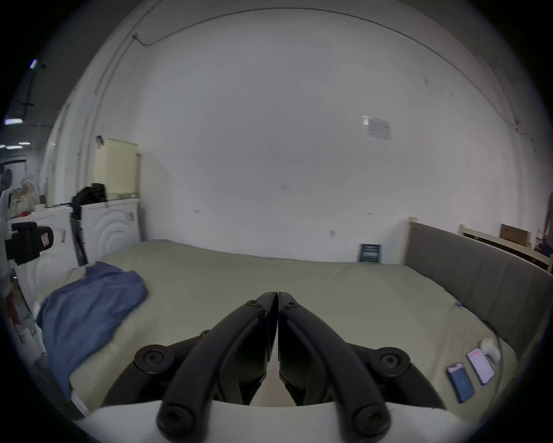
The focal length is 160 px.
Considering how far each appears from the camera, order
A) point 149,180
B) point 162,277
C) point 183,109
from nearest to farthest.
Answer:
point 162,277 → point 183,109 → point 149,180

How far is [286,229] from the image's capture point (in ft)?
3.57

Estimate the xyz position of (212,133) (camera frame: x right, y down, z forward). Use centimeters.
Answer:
(-47.2, -65.2, 103.1)

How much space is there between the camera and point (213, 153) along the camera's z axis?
1056 mm

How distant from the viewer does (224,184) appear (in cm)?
108.3

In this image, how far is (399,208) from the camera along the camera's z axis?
988 millimetres

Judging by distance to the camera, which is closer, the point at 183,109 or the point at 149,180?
the point at 183,109

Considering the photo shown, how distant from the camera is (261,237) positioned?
3.642 ft

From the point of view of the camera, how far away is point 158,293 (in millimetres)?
505

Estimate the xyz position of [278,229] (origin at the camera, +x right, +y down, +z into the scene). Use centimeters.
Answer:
(1.2, 5.0, 109.2)

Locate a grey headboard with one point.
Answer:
(479, 282)

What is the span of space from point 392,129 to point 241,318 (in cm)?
143.6

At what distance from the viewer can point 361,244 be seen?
3.457ft

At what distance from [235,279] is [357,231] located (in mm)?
841

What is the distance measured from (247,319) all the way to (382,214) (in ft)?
3.99

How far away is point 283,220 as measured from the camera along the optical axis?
1.08m

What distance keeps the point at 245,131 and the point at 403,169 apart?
1.19 meters

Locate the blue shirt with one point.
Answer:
(86,306)

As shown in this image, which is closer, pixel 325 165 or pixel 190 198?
pixel 325 165
